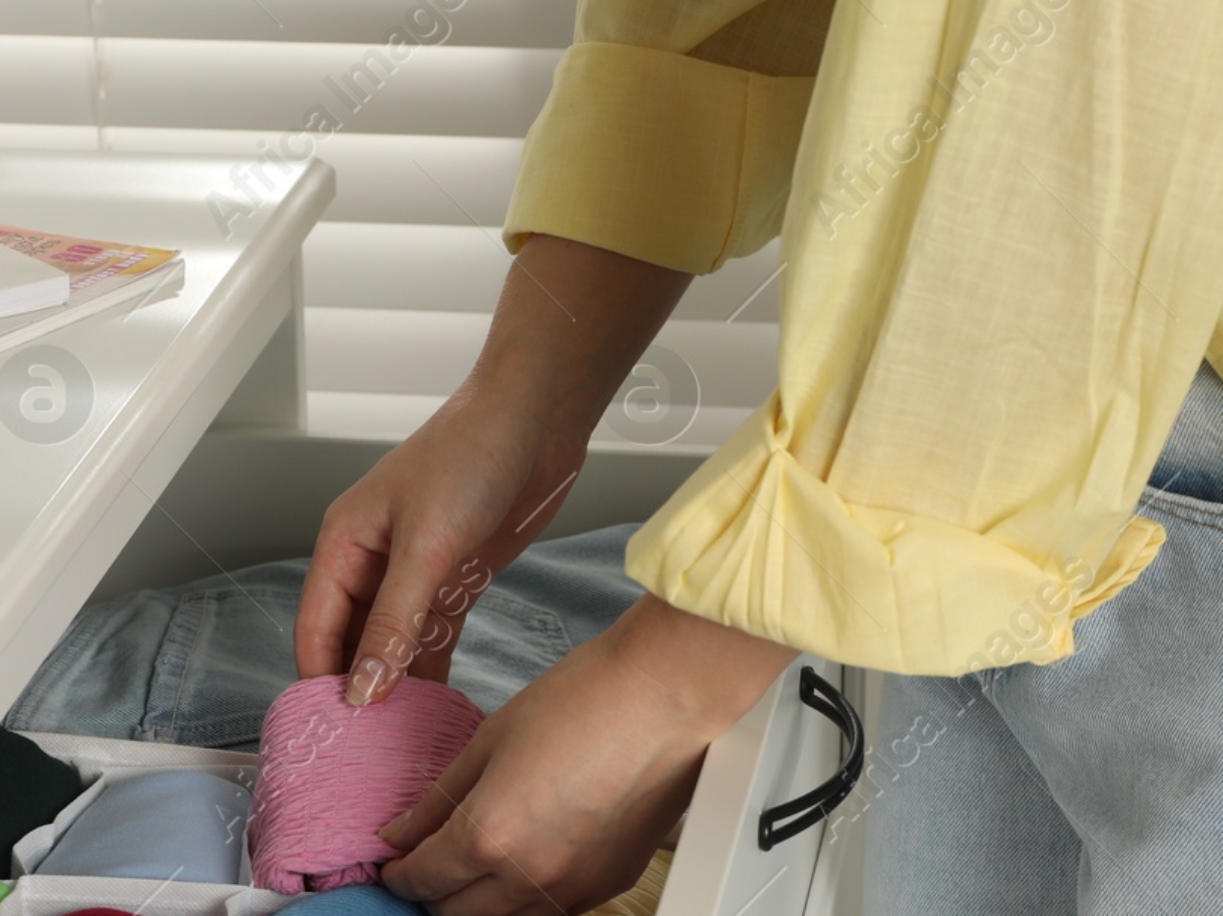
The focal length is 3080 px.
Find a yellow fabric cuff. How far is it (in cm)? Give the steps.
Position in the image: (867, 568)
Edge pixels: (640, 528), (1109, 596)
Size in the image = sqrt((1109 - 640)**2 + (596 - 528)**2) = 474 px
Physical size ~ 12.8 cm
Distance = focal length * physical size / size in the image = 3080 * 12.8 / 474 = 83.2 cm
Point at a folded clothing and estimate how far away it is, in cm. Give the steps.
Position in the image: (251, 646)
Edge pixels: (15, 705), (637, 589)
Size in the image = sqrt((637 - 15)**2 + (705 - 589)**2) = 633 px
Physical size ~ 25.6 cm
Distance = focal length * physical size / size in the image = 3080 * 25.6 / 633 = 124.6 cm
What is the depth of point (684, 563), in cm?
84.3
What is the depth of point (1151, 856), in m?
0.89
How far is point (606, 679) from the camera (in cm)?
91.5
